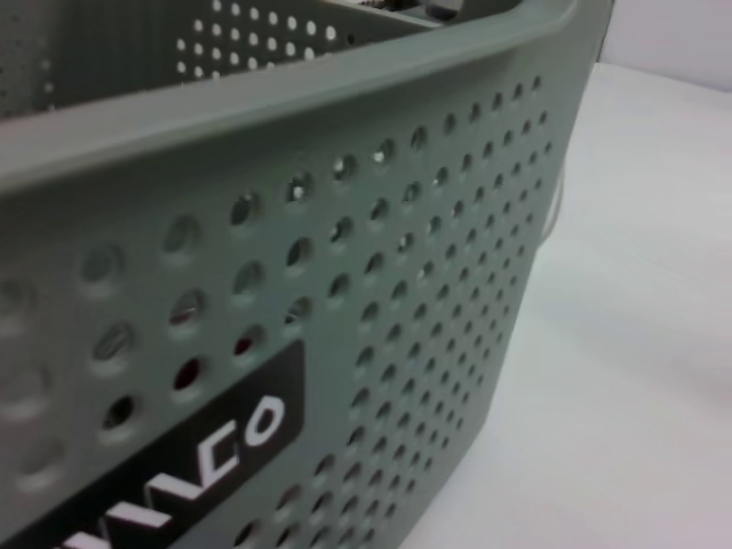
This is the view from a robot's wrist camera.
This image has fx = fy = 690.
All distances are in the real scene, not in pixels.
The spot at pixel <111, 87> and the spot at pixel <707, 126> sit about 21 in from each other.
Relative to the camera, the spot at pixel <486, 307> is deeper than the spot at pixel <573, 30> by 1 in.
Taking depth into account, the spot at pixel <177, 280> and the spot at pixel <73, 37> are 11 in apart.
